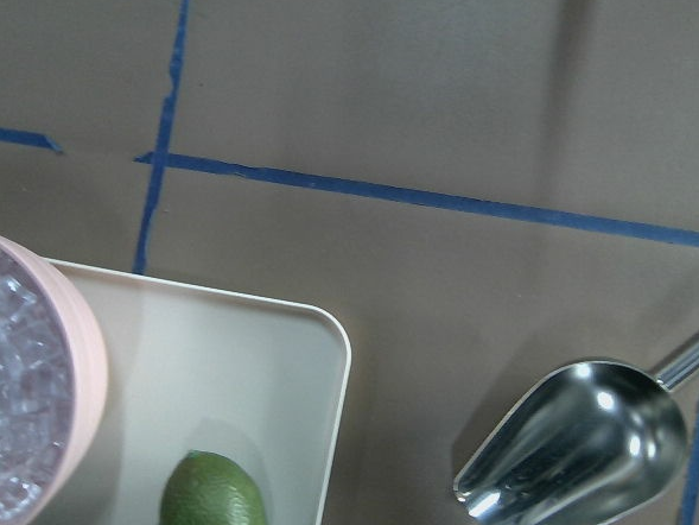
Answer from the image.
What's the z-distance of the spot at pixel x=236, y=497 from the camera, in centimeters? 34.6 cm
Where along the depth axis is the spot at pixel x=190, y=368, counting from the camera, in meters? 0.394 m
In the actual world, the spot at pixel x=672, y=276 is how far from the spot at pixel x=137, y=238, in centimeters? 37.6 cm
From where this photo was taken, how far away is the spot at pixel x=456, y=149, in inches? 15.1 in
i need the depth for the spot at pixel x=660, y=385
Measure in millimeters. 317 mm
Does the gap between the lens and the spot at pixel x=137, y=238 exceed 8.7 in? yes
